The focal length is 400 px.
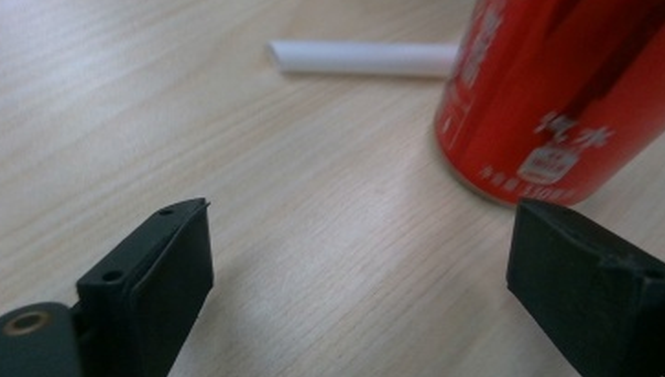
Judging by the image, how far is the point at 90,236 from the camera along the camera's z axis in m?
0.116

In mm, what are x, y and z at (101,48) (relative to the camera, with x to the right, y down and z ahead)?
(-92, -56, 157)

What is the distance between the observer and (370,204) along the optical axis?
0.125 m

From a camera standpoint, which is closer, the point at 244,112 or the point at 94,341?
the point at 94,341

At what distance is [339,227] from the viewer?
0.394ft

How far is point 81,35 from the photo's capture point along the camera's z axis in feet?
0.529

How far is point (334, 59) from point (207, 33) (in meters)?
0.055

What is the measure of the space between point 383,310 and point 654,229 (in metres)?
0.091

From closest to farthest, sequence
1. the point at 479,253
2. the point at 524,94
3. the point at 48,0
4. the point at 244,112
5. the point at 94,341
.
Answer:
the point at 94,341 < the point at 524,94 < the point at 479,253 < the point at 244,112 < the point at 48,0

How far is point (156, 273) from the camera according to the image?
6.8cm

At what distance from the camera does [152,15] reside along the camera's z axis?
0.169m

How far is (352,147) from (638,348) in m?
0.094

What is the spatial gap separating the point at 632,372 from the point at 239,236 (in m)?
0.094

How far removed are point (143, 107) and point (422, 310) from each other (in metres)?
0.116

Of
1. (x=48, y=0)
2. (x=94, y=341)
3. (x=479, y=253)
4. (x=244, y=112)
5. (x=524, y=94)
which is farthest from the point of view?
(x=48, y=0)

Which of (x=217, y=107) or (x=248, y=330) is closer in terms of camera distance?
(x=248, y=330)

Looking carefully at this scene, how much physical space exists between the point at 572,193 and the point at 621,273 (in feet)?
0.181

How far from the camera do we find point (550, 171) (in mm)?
104

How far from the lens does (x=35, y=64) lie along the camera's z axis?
0.151m

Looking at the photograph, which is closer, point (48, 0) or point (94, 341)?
point (94, 341)

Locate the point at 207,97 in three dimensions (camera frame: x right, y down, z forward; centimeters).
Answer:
(-4.5, -3.3, 14.5)

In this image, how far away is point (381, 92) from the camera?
0.493 ft

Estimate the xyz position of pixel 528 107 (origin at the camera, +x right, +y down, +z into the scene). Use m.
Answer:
(0.046, -0.019, 0.093)
